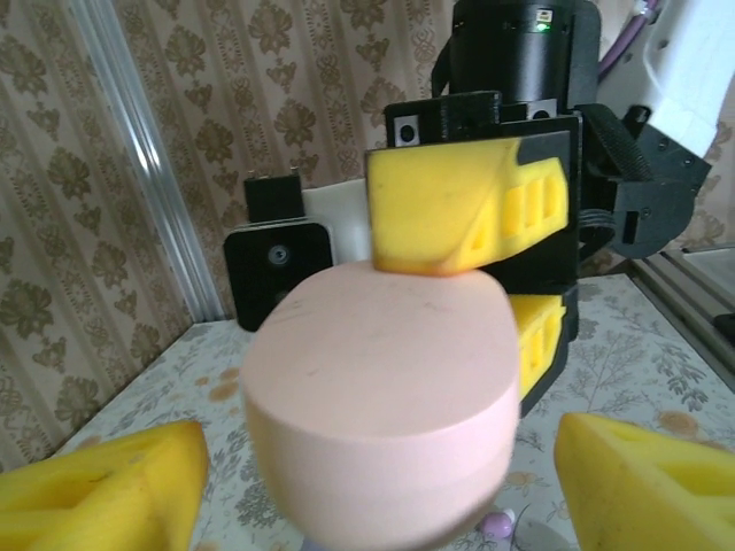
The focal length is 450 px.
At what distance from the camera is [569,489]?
0.290 feet

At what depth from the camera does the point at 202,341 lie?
72.3 centimetres

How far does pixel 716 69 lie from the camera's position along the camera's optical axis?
9.10 inches

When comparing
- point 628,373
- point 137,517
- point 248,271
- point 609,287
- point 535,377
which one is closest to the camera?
point 137,517

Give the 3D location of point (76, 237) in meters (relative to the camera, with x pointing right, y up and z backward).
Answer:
(-0.402, 0.053, -0.604)

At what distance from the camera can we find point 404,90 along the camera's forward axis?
64.3 centimetres

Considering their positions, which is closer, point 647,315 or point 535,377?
point 535,377

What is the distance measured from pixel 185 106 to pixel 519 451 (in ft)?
2.233

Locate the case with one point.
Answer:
[379, 426]

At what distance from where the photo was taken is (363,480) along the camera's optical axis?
0.203 feet

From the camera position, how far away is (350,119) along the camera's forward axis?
67.3 cm

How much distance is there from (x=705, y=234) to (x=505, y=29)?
0.628 meters

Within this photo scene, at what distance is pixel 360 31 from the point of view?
0.624 meters

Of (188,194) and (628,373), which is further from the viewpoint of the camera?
(188,194)

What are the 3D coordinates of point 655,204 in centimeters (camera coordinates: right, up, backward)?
(14.0, 3.5, -21.9)

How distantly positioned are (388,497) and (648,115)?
0.794 feet

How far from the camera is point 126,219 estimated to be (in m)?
0.698

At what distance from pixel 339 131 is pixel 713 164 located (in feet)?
1.740
